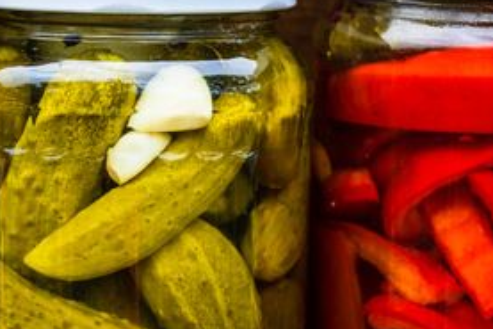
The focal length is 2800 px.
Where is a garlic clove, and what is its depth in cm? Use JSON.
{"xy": [173, 102], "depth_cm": 67.7}
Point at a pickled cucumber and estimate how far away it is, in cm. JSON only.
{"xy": [153, 198], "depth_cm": 67.9}
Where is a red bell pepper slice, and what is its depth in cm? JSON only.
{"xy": [438, 171], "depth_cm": 69.0}
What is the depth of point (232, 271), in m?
0.69
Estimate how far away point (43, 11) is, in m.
0.69
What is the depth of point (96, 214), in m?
0.68
